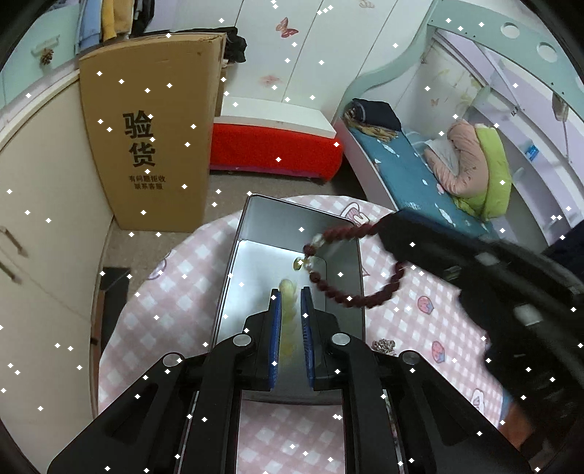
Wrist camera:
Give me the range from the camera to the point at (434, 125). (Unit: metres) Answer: 1.414 metres
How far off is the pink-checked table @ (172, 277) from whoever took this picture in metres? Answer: 0.183 metres
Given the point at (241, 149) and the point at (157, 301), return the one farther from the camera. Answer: the point at (241, 149)
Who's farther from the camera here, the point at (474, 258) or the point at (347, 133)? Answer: the point at (347, 133)
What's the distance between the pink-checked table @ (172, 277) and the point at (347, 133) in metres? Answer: 1.332 metres
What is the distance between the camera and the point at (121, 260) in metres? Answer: 0.814 metres
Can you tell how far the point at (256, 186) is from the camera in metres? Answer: 1.275 metres
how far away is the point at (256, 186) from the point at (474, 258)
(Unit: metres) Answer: 1.288 metres
